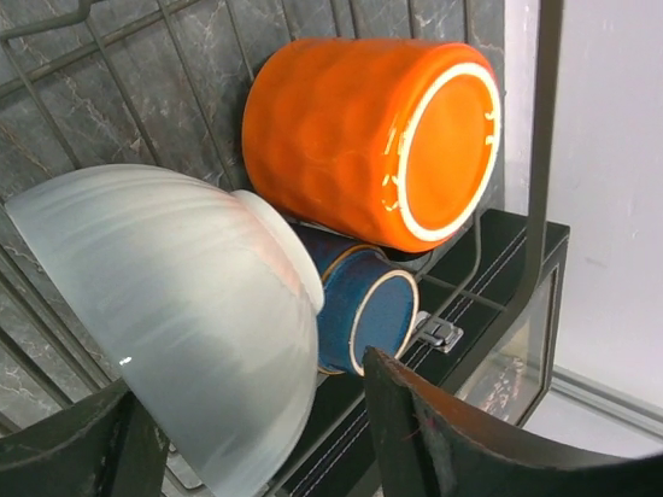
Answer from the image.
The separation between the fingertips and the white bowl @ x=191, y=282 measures 0.047 meters.
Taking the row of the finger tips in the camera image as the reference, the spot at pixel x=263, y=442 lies below it.
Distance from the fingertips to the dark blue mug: 0.064 meters.
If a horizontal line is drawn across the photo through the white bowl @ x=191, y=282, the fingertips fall below it.
